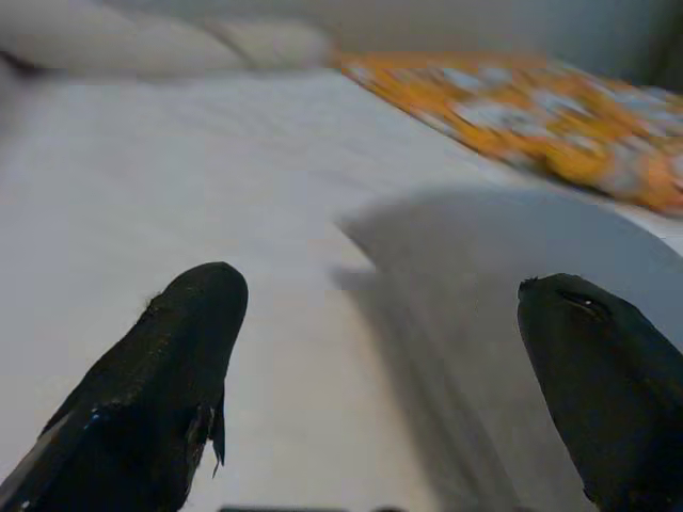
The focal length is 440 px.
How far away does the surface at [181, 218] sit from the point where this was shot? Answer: ~521 millimeters
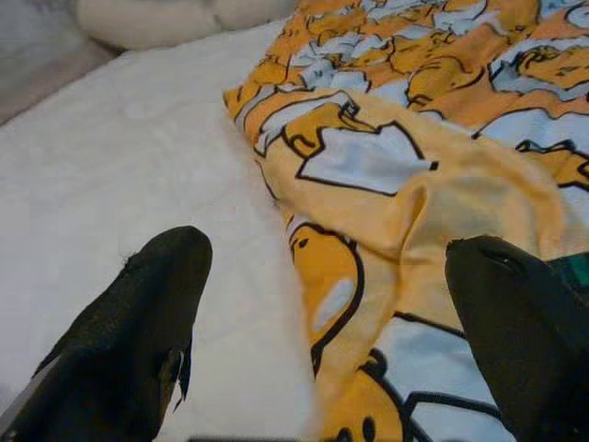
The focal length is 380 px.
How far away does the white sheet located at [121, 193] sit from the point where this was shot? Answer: ~558 millimeters
